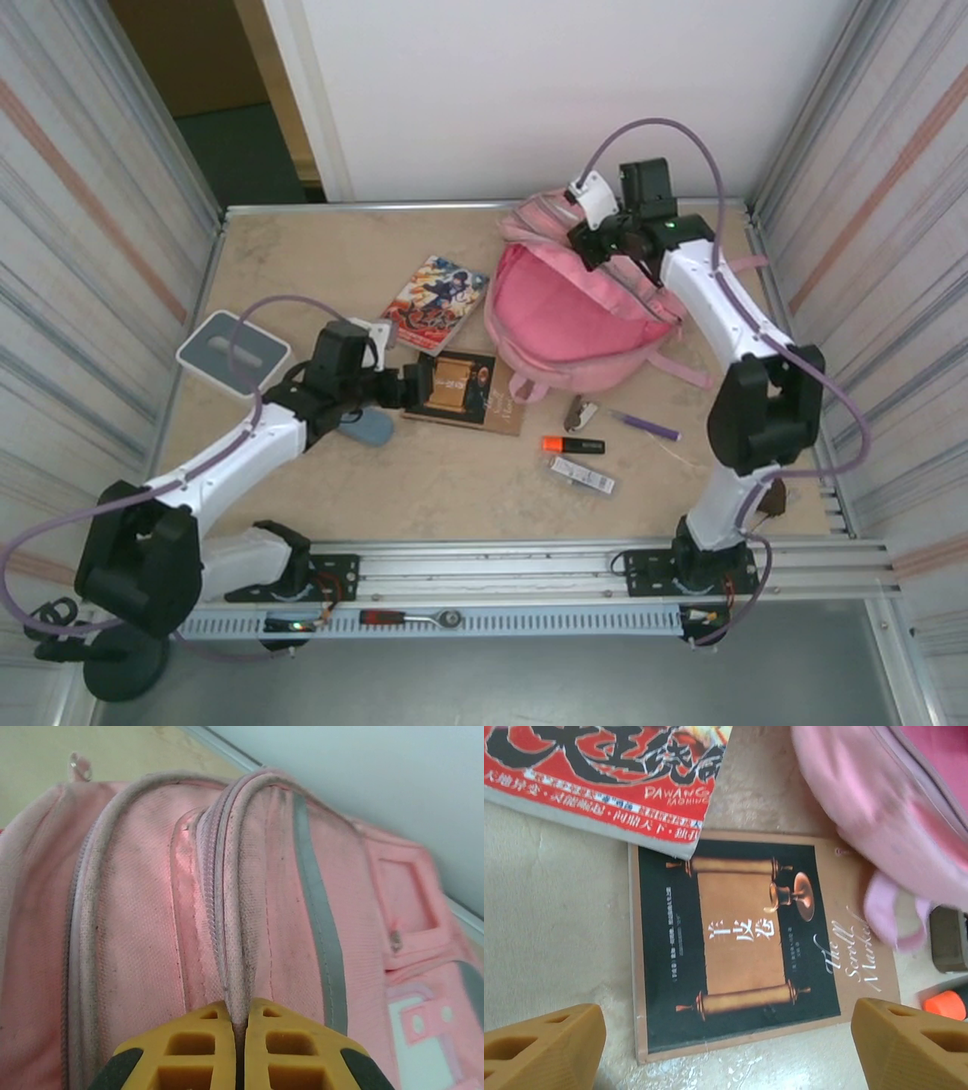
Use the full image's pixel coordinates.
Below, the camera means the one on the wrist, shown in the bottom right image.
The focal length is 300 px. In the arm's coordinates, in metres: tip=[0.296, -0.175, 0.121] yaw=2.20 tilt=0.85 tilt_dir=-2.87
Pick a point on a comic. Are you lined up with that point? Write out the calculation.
Comic: pixel (613, 771)
Spot straight below the gripper: (668, 1010)
Gap right in the picture: about -0.049 m
Gap up in the picture: about 0.146 m
Picture right, in the arm's axes = (cos(yaw), sin(yaw)) = (cos(2.20), sin(2.20)) = (-0.589, 0.808)
Picture up, in the arm's axes = (-sin(yaw), cos(yaw)) = (-0.808, -0.589)
Move = gap right * picture right + gap up * picture up = -0.049 * (-0.589, 0.808) + 0.146 * (-0.808, -0.589) = (-0.089, -0.126) m
New position = tip + move = (0.296, -0.175) + (-0.089, -0.126) = (0.207, -0.301) m
Distance to move = sqrt((-0.089)^2 + (-0.126)^2) = 0.154 m
Lined up (within 0.02 m)? 0.154 >= 0.02, so no
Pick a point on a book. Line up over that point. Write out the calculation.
Book: pixel (757, 946)
Spot straight below the gripper: (668, 1010)
Gap right in the picture: about 0.058 m
Gap up in the picture: about 0.041 m
Picture right, in the arm's axes = (cos(yaw), sin(yaw)) = (cos(2.20), sin(2.20)) = (-0.589, 0.808)
Picture up, in the arm's axes = (-sin(yaw), cos(yaw)) = (-0.808, -0.589)
Move = gap right * picture right + gap up * picture up = 0.058 * (-0.589, 0.808) + 0.041 * (-0.808, -0.589) = (-0.067, 0.023) m
New position = tip + move = (0.296, -0.175) + (-0.067, 0.023) = (0.229, -0.152) m
Distance to move = sqrt((-0.067)^2 + 0.023^2) = 0.071 m
Lined up before the move (within 0.02 m)? 0.071 >= 0.02, so no
